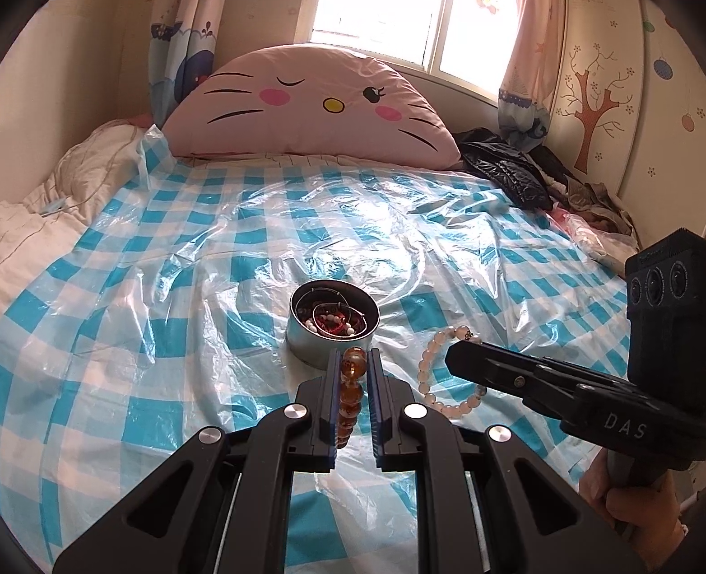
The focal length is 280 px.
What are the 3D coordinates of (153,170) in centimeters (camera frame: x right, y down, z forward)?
(-52.3, -30.6, 54.7)

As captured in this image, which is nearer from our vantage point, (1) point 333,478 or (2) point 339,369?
(2) point 339,369

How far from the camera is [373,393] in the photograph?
89mm

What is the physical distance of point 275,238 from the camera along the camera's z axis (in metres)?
0.455

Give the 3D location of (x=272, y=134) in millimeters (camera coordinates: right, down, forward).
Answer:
(-259, -494, 781)

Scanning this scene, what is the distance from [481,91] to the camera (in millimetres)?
1140

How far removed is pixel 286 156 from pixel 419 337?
2.513ft

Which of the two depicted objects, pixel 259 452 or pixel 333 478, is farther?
pixel 333 478

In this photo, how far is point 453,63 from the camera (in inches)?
41.40

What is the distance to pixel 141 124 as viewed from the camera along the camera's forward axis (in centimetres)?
59.8

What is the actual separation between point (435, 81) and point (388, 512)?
1462 millimetres

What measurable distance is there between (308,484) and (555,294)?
1.775ft

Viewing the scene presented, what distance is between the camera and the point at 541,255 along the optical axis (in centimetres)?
59.3

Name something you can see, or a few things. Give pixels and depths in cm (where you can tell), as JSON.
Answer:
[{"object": "amber bead bracelet", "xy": [350, 391]}, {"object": "round metal tin", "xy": [332, 322], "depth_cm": 31.3}, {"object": "pale pink bead bracelet", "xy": [447, 373]}, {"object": "white quilt", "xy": [58, 197]}, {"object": "pink cat-face pillow", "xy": [307, 111], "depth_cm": 76.5}]

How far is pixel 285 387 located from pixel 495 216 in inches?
30.51

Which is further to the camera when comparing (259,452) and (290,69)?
(290,69)

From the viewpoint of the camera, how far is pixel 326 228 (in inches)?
20.37

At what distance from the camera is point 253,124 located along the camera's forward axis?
73.3 centimetres
